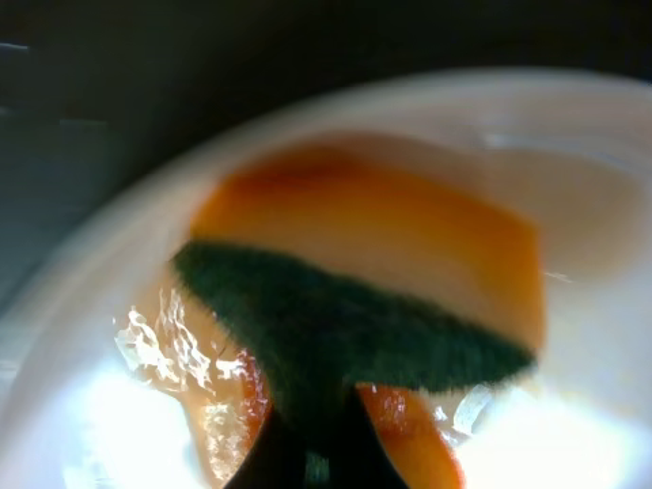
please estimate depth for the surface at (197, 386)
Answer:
Approx. 9.9 cm.
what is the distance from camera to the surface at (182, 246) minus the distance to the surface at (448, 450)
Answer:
Approx. -3.3 cm.
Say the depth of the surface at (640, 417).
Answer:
Approx. 12.1 cm.
